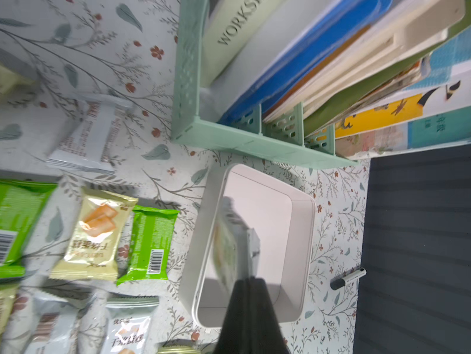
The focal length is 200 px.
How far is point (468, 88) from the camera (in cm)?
24.2
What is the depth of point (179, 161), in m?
0.269
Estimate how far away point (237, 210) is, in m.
0.310
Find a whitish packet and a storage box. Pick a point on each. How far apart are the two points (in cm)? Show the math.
Whitish packet: pixel (130, 311), depth ≈ 22.0 cm
Storage box: pixel (273, 207), depth ≈ 35.2 cm
Gap across the image ≈ 19.9 cm
Depth gap = 35.2 - 22.0 = 13.2 cm
Total distance = sqrt(gap across the image^2 + depth gap^2) = sqrt(19.9^2 + 13.2^2) = 23.9 cm
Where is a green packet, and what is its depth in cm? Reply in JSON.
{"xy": [154, 221], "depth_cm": 23.3}
